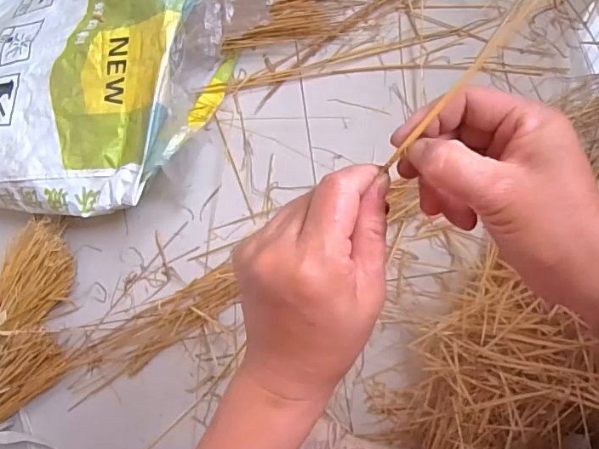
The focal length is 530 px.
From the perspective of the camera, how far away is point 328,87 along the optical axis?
74.5cm

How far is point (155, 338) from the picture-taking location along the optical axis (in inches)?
30.18

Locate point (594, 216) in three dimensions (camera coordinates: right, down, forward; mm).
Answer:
(128, -7, 204)

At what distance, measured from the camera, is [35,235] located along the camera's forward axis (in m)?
0.771

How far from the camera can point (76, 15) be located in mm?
783

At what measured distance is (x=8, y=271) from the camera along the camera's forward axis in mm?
792

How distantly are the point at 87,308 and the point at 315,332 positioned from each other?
2.230 ft

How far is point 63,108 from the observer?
74.4 cm

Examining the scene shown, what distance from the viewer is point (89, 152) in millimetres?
736

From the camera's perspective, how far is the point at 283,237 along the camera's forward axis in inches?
9.51

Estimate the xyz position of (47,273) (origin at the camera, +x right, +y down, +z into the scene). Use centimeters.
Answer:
(-40.4, 6.6, 76.9)

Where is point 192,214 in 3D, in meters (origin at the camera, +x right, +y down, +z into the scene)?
(-0.162, -0.017, 0.781)

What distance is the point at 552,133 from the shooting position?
0.216 metres
